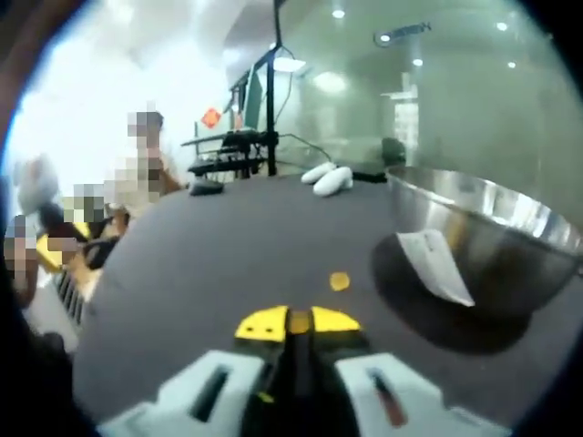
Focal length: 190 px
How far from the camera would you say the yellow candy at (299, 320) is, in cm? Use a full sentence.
Seen from the camera, the yellow candy at (299, 320) lies at a depth of 11.6 cm.

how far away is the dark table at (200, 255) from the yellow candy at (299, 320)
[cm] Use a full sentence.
From the yellow candy at (299, 320) to the dark table at (200, 255) it is 13.5 cm.

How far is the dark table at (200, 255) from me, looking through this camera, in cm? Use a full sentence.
The camera's distance to the dark table at (200, 255) comes out to 18.9 cm.

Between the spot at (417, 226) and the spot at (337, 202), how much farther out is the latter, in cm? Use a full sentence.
The additional distance from the camera to the spot at (337, 202), beyond the spot at (417, 226), is 26.4 cm.

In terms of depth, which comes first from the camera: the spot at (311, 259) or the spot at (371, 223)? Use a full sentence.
Depth-wise, of the spot at (311, 259) and the spot at (371, 223), the nearer is the spot at (311, 259).

